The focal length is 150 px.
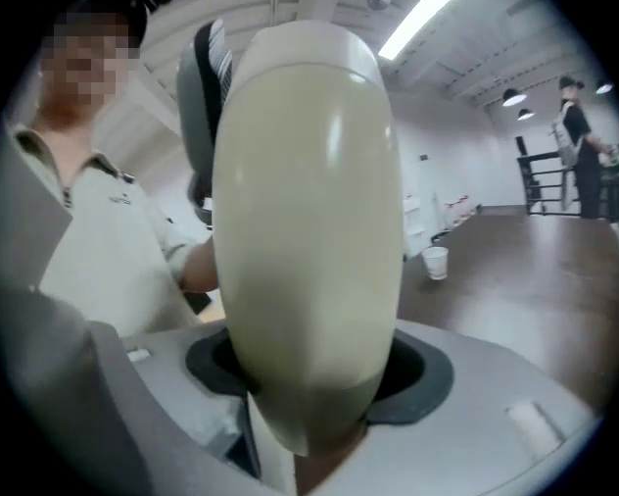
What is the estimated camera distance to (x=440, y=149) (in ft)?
5.58

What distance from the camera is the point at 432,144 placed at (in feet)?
5.51

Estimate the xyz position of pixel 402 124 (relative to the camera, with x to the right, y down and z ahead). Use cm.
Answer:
(138.0, -185.6, 159.8)

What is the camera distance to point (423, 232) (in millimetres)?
1528

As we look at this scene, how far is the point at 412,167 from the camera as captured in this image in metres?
1.72

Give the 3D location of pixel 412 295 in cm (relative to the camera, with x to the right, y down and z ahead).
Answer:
(32.0, 15.0, 39.3)

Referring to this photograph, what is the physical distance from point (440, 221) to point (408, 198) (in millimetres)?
983

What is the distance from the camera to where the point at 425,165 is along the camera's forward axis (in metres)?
1.73

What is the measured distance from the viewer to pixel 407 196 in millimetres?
1524

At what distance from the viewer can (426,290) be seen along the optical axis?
376 millimetres

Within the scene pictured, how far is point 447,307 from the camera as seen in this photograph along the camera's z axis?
0.28 meters
